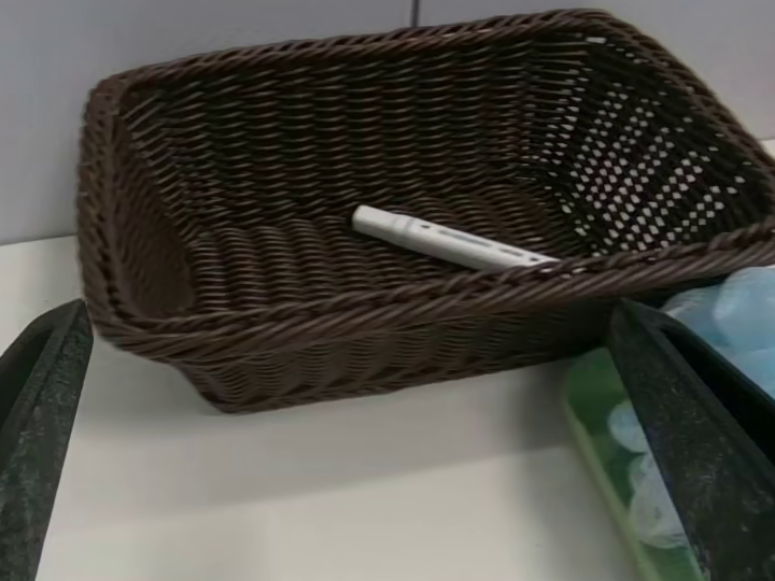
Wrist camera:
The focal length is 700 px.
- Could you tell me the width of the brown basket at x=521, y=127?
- 19.1 centimeters
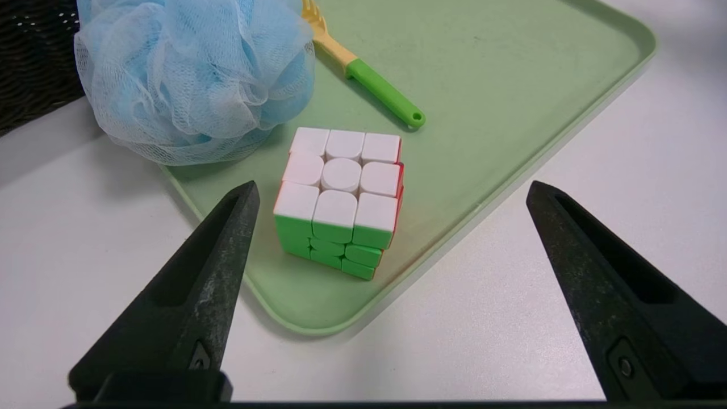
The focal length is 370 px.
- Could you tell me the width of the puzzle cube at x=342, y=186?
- 5.7 centimeters
